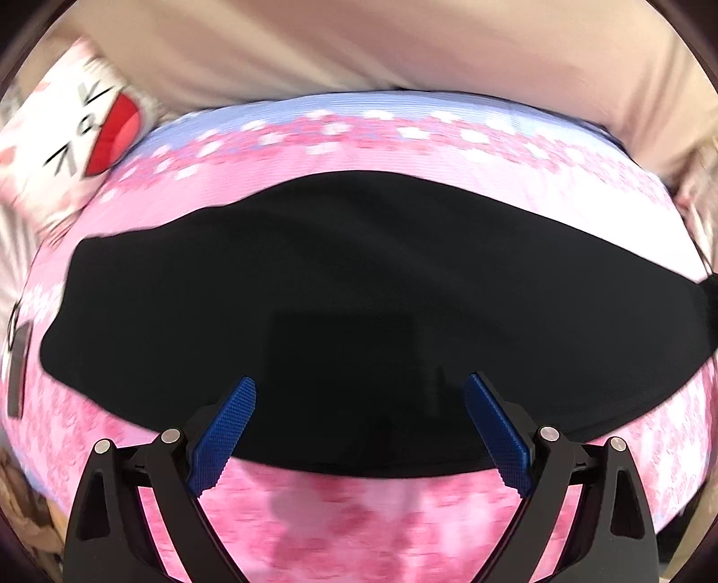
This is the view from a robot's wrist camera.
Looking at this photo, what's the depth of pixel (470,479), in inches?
~5.5 inches
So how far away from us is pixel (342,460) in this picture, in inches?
~5.7 inches
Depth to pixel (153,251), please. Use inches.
~7.9 inches
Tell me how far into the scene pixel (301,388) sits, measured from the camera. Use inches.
~6.4 inches
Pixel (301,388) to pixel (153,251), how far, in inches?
~7.4 inches
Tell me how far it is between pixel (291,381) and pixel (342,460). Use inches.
~2.3 inches
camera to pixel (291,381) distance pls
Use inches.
~6.4 inches
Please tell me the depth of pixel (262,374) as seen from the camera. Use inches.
~6.5 inches
